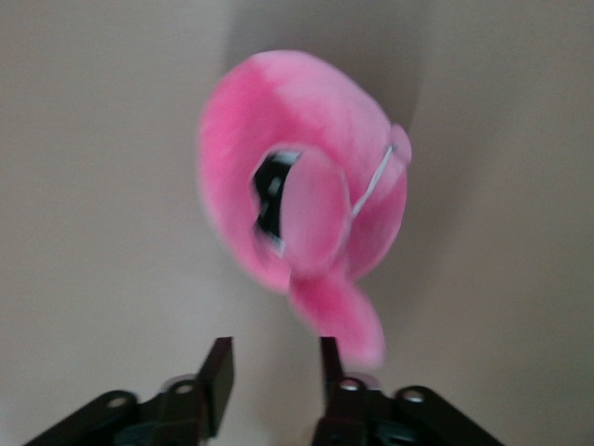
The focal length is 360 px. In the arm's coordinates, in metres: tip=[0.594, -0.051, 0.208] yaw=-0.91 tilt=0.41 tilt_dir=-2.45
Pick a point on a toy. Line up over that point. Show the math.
Toy: at (291, 206)
Where the gripper would land: (282, 178)
Gap right in the picture: about 0.009 m
Gap up in the picture: about 0.022 m (measured in the arm's xy plane; from this camera angle, the point appears below the landing spot)
Picture right, in the arm's axes = (cos(yaw), sin(yaw)) = (cos(-0.91), sin(-0.91)) = (0.614, -0.790)
Picture up, in the arm's axes = (-sin(yaw), cos(yaw)) = (0.790, 0.614)
Move = gap right * picture right + gap up * picture up = 0.009 * (0.614, -0.790) + 0.022 * (0.790, 0.614) = (0.023, 0.006) m
Target = tip + move = (0.594, -0.051) + (0.023, 0.006) = (0.617, -0.045) m
Length of the move = sqrt(0.023^2 + 0.006^2) = 0.024 m
Lined up to begin with (within 0.02 m)? 0.024 >= 0.02, so no
